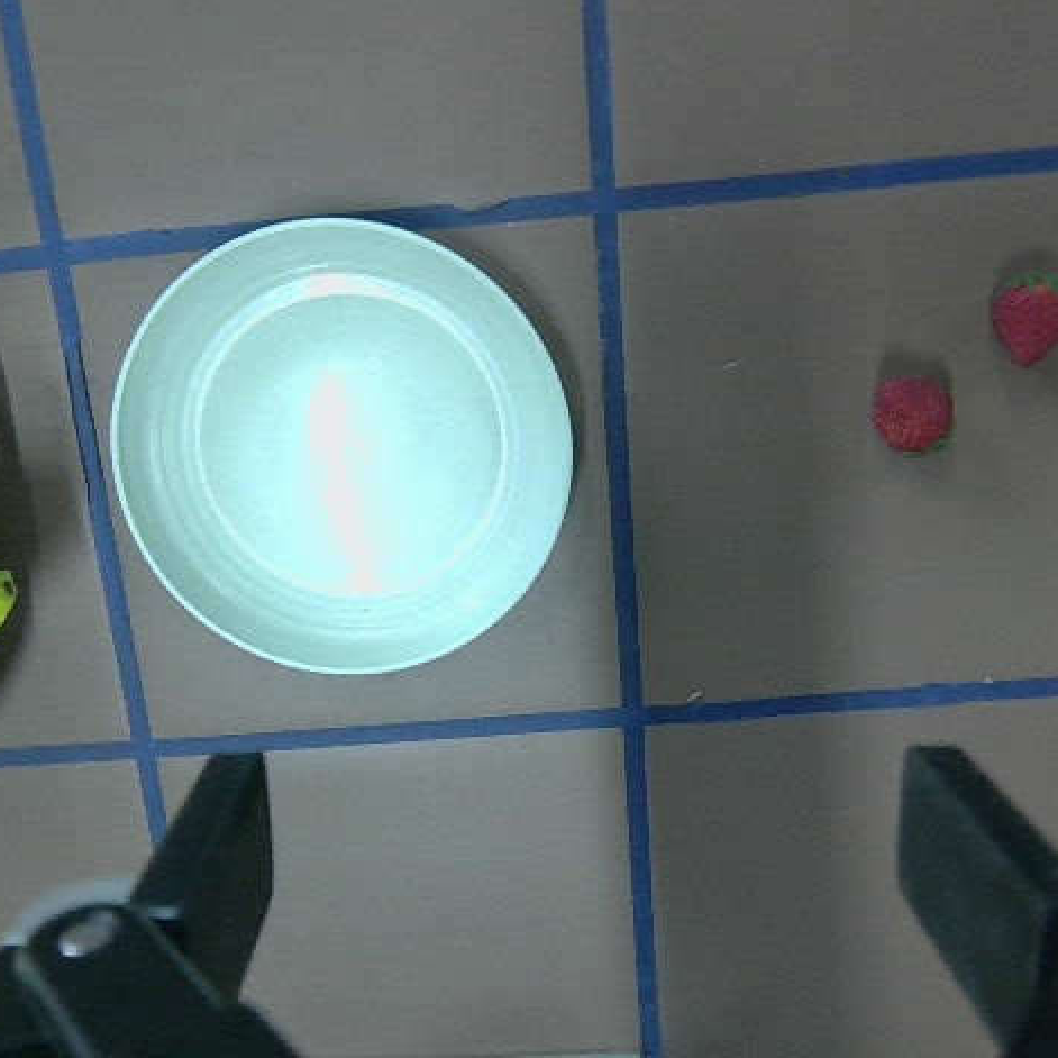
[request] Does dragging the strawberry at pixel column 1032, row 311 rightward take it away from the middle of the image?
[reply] Yes.
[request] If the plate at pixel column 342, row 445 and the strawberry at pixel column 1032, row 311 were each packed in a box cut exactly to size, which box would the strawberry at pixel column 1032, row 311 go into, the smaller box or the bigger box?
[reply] The smaller box.
